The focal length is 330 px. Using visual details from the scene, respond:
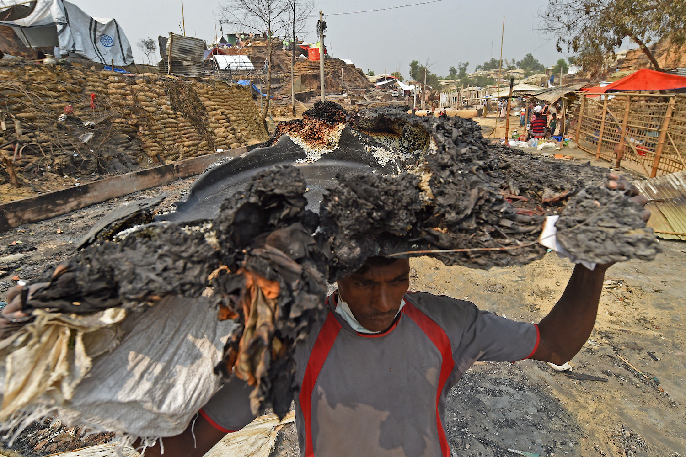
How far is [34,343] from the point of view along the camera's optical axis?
0.65 m

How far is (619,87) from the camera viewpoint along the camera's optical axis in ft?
38.9

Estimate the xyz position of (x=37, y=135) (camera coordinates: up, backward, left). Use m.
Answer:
(2.23, -7.82, 7.30)

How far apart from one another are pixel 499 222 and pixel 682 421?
302cm

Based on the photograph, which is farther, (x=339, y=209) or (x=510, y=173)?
(x=510, y=173)

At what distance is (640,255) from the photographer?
2.19 feet

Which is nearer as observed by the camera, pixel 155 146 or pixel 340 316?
pixel 340 316

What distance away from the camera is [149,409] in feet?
2.60

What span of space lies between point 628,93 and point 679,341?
7718 mm

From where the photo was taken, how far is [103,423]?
759 millimetres

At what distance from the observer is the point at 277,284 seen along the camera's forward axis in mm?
636

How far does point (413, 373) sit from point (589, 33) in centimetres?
1697

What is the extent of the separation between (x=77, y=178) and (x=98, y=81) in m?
3.37

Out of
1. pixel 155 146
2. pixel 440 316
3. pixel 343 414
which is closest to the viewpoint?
pixel 343 414

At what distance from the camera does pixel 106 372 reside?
75cm

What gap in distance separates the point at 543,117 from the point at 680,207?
30.3 feet

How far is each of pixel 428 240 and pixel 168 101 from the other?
42.1 ft

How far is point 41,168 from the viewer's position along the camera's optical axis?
7508 mm

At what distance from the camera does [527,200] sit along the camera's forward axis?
0.92 metres

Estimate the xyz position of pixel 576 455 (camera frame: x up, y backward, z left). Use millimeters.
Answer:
(-1598, -2295, -1643)

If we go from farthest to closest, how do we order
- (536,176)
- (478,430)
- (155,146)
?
(155,146), (478,430), (536,176)

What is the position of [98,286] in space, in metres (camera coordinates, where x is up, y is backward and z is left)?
(-0.12, -0.67, 0.50)

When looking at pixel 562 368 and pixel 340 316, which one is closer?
pixel 340 316
